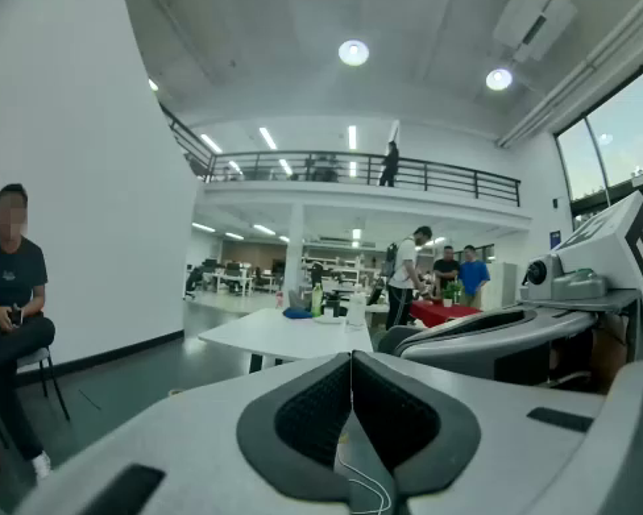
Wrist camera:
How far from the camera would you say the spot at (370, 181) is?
4569 mm

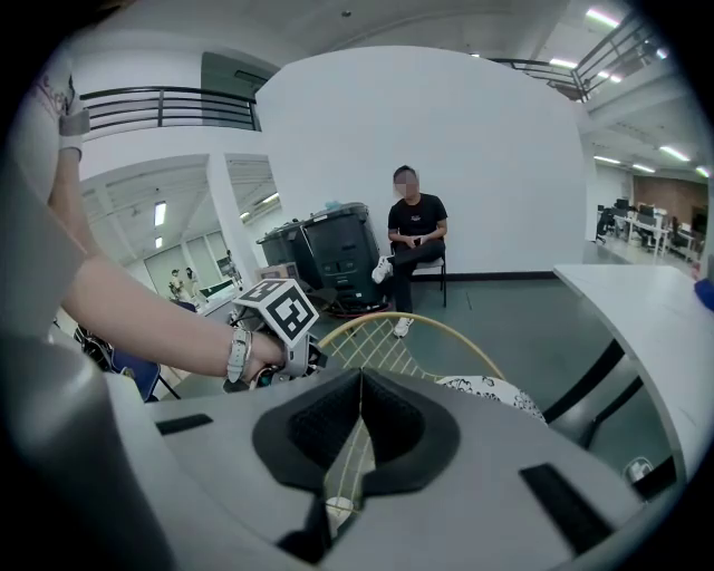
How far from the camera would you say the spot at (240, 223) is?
1850 mm

